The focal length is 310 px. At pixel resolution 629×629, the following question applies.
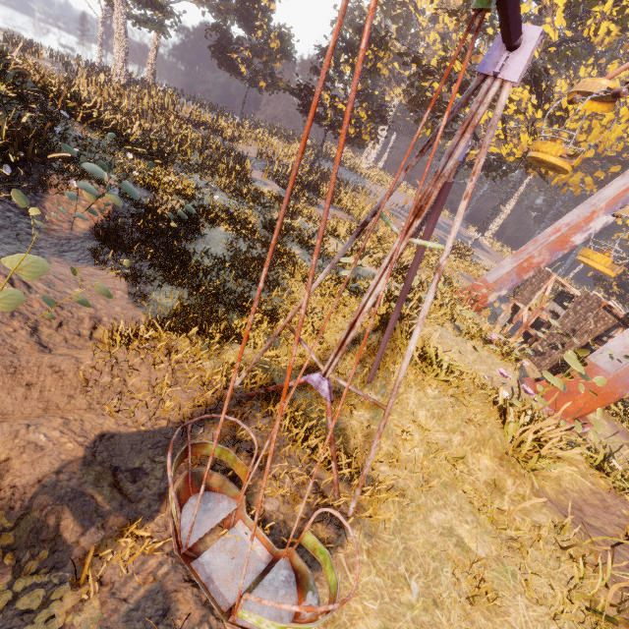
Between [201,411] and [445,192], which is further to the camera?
[201,411]

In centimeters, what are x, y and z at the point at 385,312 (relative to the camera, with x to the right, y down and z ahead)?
(261, -9, 1154)

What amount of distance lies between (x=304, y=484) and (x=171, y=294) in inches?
251

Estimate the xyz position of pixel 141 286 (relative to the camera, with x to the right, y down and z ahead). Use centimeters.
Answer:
(-465, -75, 843)

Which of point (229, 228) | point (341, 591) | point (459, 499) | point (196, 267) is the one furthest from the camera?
point (229, 228)

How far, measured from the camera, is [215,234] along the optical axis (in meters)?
12.5

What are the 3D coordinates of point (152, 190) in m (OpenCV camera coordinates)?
(-6.55, -5.03, 12.73)

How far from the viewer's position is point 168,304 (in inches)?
339

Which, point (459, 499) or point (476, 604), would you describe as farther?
point (459, 499)

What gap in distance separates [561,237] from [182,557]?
20540 millimetres

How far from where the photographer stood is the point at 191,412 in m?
5.50

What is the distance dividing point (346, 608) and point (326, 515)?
3.57 feet

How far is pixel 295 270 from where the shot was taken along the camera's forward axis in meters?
11.9

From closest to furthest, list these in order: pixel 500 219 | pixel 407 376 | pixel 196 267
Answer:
pixel 407 376 → pixel 196 267 → pixel 500 219

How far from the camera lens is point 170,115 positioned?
26.7 m

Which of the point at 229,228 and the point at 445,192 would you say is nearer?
the point at 445,192

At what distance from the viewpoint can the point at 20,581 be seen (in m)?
3.48

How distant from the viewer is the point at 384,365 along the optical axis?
8.54 meters

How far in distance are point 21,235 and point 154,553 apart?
8.42 metres

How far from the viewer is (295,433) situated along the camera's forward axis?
604cm

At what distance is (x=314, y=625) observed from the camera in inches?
112

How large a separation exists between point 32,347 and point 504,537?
30.9 ft

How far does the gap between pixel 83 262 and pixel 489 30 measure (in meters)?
25.4
